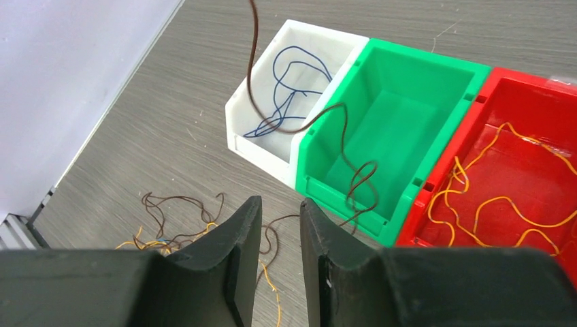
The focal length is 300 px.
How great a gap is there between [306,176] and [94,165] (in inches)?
18.01

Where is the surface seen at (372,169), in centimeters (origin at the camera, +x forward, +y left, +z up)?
(33.9, -10.1, -0.2)

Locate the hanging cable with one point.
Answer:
(250, 79)

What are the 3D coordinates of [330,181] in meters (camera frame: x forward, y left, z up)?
(0.356, -0.055, -0.017)

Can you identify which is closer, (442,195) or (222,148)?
(442,195)

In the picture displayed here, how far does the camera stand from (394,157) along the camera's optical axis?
0.336m

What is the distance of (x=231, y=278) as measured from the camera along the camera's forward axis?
66mm

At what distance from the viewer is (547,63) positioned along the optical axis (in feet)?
1.019

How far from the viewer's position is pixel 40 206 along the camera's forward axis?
2.009 ft

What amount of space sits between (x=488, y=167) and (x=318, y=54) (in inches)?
9.01

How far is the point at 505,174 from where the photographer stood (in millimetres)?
285

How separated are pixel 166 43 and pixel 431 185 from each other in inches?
23.42

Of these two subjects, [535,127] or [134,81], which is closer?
[535,127]

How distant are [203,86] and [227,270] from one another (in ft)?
1.642

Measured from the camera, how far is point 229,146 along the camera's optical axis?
0.398 meters

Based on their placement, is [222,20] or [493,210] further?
[222,20]

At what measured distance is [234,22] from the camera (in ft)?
1.807

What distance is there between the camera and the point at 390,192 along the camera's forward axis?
32.4 cm
